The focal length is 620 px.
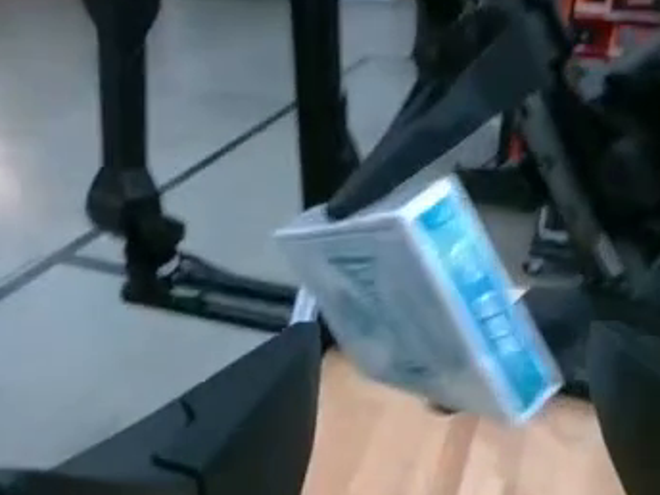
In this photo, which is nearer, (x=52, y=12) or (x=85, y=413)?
(x=85, y=413)

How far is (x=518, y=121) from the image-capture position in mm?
225

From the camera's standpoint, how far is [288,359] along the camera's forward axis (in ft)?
0.29

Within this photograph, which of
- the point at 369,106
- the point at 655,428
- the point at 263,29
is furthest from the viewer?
the point at 263,29

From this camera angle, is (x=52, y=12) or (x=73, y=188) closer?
(x=73, y=188)

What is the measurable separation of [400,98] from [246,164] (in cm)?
113.8

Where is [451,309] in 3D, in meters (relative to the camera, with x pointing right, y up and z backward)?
(0.030, -0.015, -0.149)

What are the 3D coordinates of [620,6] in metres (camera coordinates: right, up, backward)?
(0.886, 0.735, -1.793)

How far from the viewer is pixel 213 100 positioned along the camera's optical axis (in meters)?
4.00

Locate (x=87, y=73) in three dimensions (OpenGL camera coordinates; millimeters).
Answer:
(-1676, 1213, -4481)

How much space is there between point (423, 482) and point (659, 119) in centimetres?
43.4

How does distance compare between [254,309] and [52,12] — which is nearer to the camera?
[254,309]

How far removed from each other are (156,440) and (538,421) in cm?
59.4

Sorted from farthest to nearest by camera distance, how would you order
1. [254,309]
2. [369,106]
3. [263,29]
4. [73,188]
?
1. [263,29]
2. [369,106]
3. [73,188]
4. [254,309]

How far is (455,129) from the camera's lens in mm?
175

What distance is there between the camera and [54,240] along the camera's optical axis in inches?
101.45

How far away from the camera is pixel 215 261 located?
238.9cm

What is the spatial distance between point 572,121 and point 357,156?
0.40 meters

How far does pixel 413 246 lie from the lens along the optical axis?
147 millimetres

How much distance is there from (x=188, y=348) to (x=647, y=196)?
1874 millimetres

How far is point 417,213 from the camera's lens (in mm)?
147

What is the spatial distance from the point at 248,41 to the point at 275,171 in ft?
8.31

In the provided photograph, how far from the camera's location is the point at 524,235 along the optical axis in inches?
92.73
